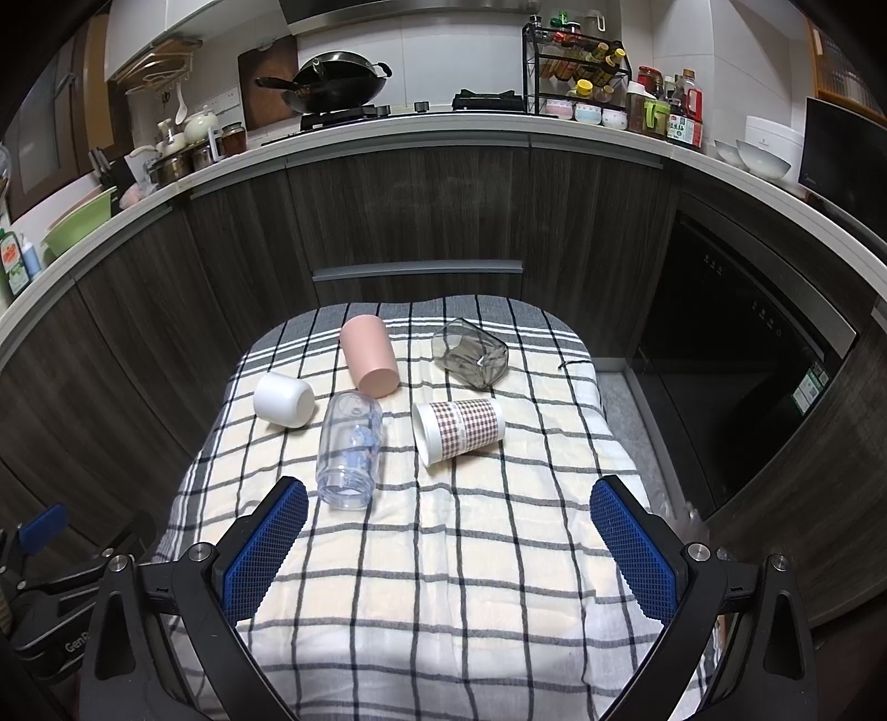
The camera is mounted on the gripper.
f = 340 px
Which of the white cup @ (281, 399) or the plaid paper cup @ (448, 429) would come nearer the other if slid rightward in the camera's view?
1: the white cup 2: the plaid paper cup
1
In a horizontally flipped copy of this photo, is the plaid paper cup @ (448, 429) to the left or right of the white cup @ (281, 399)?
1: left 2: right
1
